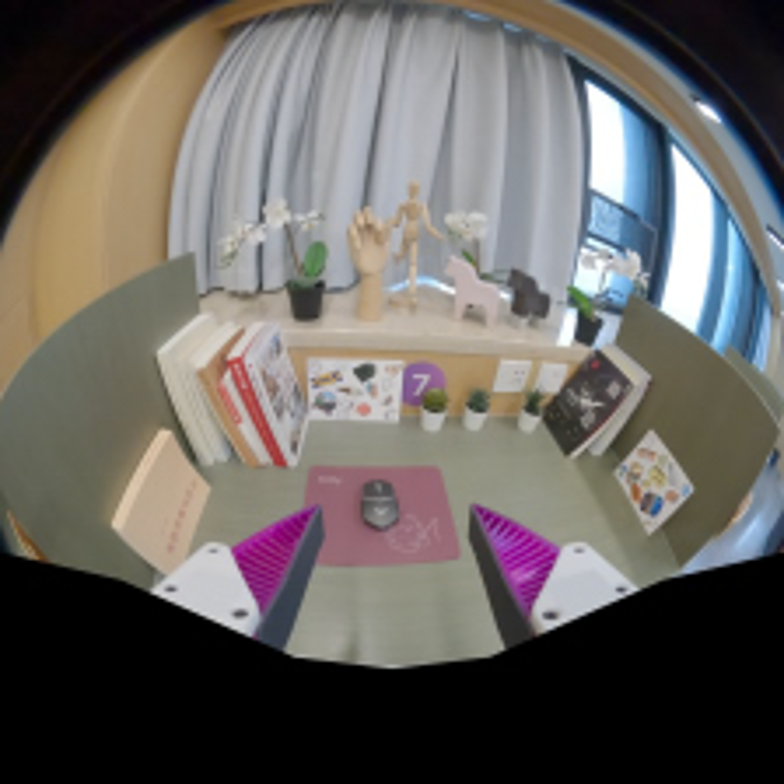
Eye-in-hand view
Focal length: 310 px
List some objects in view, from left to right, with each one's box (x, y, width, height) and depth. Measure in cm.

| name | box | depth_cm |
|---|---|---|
| book | [112, 430, 98, 144] | 36.0 |
| book | [158, 315, 59, 151] | 51.3 |
| book | [189, 322, 81, 144] | 44.6 |
| book | [220, 371, 53, 95] | 47.1 |
| white potted orchid | [220, 200, 109, 122] | 60.7 |
| book | [242, 322, 66, 144] | 53.2 |
| maroon mouse pad | [304, 466, 154, 101] | 48.7 |
| sticker sheet | [308, 357, 94, 67] | 68.7 |
| wooden hand model | [346, 206, 46, 116] | 58.4 |
| black computer mouse | [360, 480, 39, 48] | 49.0 |
| wooden mannequin figure | [388, 182, 56, 126] | 64.6 |
| small potted plant | [420, 388, 28, 42] | 69.1 |
| white horse figurine | [444, 256, 56, 70] | 68.2 |
| small potted plant | [462, 388, 28, 42] | 70.1 |
| small potted plant | [518, 388, 24, 46] | 70.5 |
| book | [542, 350, 92, 108] | 65.7 |
| small potted plant | [567, 287, 35, 59] | 69.6 |
| book | [588, 343, 63, 112] | 58.7 |

